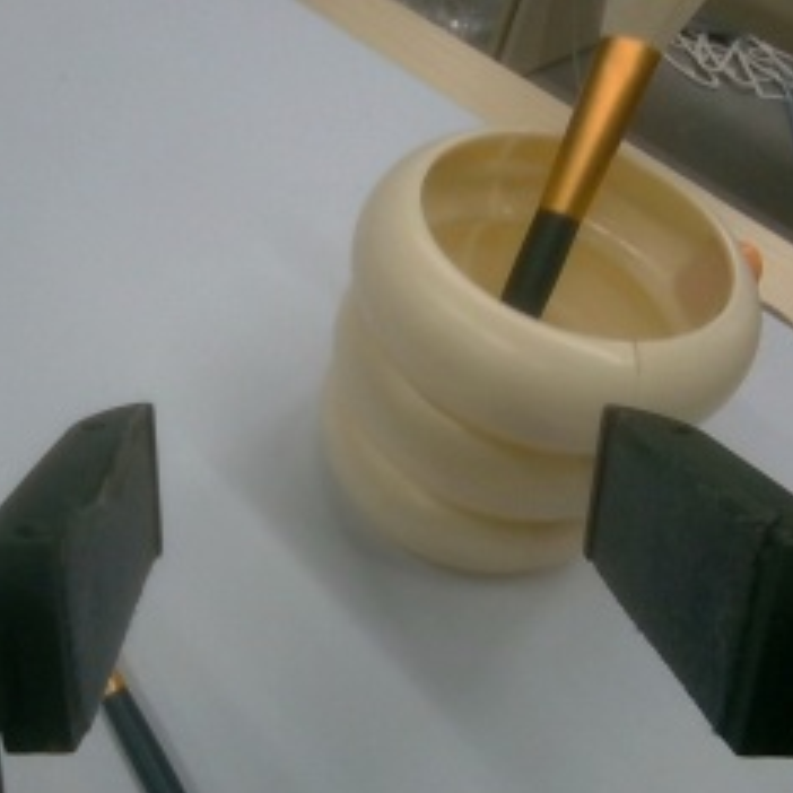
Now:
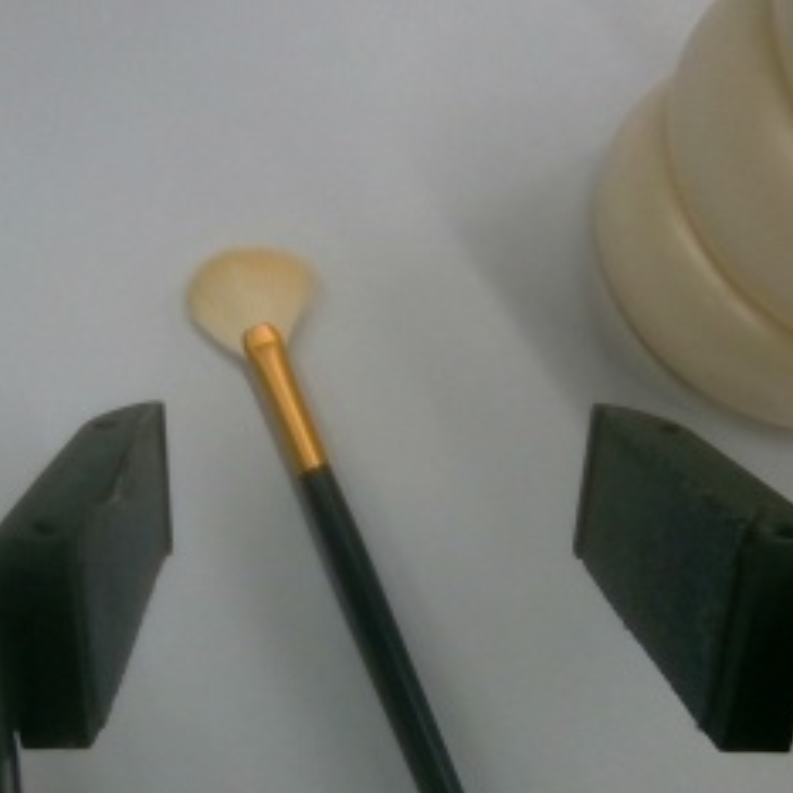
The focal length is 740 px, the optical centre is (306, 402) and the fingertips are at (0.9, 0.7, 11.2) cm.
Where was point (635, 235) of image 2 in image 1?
[345, 455]
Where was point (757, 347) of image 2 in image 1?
[442, 519]
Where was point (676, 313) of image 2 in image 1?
[383, 503]
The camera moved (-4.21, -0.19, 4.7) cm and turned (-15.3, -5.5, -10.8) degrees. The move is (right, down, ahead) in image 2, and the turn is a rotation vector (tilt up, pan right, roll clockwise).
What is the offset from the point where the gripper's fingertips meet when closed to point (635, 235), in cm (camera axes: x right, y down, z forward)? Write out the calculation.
In image 1: (345, 455)
Lens distortion: small
Corrected for the turn = (345, 455) rotated by (15.3, 5.5, 10.8) degrees = (426, 270)
Shift in x = 426 - 635 = -209 px
Pixels from centre = 426 - 306 = 120 px
Depth = (focal length * move right - pixels from centre * move ahead) / shift = (740 * (-4.21) - 120 * 4.7) / (-209) = (-3115.4 - 564) / (-209) = -3679.4 / (-209) = 17.6 cm
Right of the camera = (x - centre x) * depth / focal length = (635 - 306) * 17.6 / 740 = 7.8 cm
Down from the camera = (y - centre y) * depth / focal length = (235 - 402) * 17.6 / 740 = -4.0 cm
Offset = (right, down, depth) - fingertips = (7.8, -4.0, 17.6) - (0.9, 0.7, 11.2) = (6.9, -4.7, 6.4) cm
Between the fingers? no
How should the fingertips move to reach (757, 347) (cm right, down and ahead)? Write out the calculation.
In image 1: (442, 519)
Lens distortion: small
Corrected for the turn = (442, 519) rotated by (15.3, 5.5, 10.8) degrees = (509, 352)
Shift in x = 509 - 757 = -248 px
Pixels from centre = 509 - 306 = 203 px
Depth = (focal length * move right - pixels from centre * move ahead) / shift = (740 * (-4.21) - 203 * 4.7) / (-248) = (-3115.4 - 954.1) / (-248) = -4069.5 / (-248) = 16.4 cm
Right of the camera = (x - centre x) * depth / focal length = (757 - 306) * 16.4 / 740 = 10.0 cm
Down from the camera = (y - centre y) * depth / focal length = (347 - 402) * 16.4 / 740 = -1.2 cm
Offset = (right, down, depth) - fingertips = (10.0, -1.2, 16.4) - (0.9, 0.7, 11.2) = (9.1, -1.9, 5.2) cm
Between the fingers? no
